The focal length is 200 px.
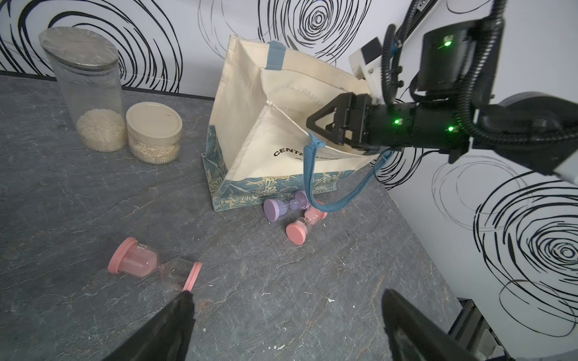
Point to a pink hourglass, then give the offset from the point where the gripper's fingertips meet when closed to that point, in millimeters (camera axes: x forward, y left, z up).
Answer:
[152,268], offset (179, 183, -59)

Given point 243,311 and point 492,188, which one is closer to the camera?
point 243,311

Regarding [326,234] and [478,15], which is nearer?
[326,234]

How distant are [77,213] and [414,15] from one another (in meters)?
0.912

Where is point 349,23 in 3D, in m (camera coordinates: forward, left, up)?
(0.570, -0.176, 0.420)

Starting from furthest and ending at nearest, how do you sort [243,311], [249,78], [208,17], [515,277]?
[515,277] → [208,17] → [243,311] → [249,78]

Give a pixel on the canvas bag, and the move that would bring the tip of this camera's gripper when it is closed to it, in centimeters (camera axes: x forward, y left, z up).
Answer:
(250, 149), offset (18.5, 5.1, 9.3)

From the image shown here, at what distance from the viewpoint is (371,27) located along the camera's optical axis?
1.988 ft

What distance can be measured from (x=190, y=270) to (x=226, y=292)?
0.069 metres

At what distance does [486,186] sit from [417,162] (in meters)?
0.179

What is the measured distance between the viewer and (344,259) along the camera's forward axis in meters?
0.457

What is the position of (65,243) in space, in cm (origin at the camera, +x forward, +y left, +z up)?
(26.2, 28.8, -7.4)

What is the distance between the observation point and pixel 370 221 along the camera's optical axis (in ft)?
1.857

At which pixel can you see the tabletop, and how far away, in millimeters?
(79,203), 290 millimeters

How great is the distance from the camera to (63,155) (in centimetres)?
31.2

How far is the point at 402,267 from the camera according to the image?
1.736 ft

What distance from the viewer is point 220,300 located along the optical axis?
1.006 feet

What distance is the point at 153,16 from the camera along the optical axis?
0.394 metres

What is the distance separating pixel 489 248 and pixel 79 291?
85.8 centimetres

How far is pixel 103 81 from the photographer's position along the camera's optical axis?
0.262m
